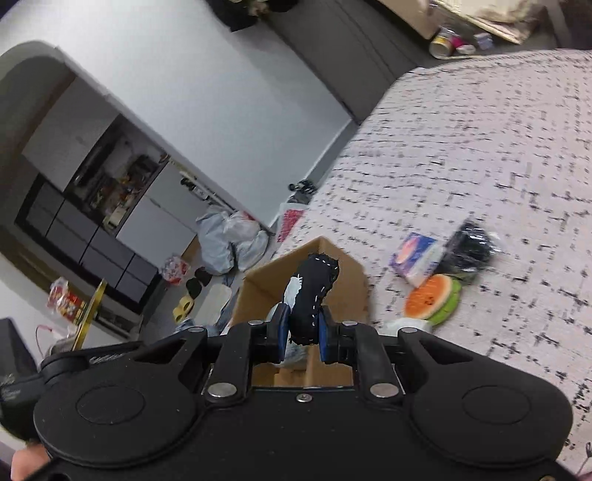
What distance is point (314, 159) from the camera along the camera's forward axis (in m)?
1.611

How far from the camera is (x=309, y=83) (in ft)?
4.849

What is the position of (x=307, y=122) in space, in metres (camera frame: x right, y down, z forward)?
(0.016, -0.725, 1.532)

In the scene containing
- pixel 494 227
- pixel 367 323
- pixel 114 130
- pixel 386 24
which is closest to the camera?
pixel 494 227

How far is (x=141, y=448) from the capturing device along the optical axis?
3.3 cm

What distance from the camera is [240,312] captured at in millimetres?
364

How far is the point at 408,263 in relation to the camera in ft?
0.906

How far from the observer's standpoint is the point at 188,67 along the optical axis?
3.625 ft

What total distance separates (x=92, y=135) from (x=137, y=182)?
2.258 ft

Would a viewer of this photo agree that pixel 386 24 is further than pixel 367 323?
Yes

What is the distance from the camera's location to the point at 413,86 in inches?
21.62

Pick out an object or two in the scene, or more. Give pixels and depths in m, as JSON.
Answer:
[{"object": "tissue pack", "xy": [416, 255], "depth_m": 0.270}, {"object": "watermelon-slice plush", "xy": [433, 295], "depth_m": 0.239}]

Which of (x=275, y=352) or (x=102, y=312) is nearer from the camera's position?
(x=275, y=352)

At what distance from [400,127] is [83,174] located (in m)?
2.821

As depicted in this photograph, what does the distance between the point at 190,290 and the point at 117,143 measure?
182.8 centimetres

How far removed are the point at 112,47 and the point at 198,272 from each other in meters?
1.594

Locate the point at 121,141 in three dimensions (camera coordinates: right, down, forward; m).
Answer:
(-1.917, -1.082, 2.274)

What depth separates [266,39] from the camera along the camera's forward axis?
1268 mm
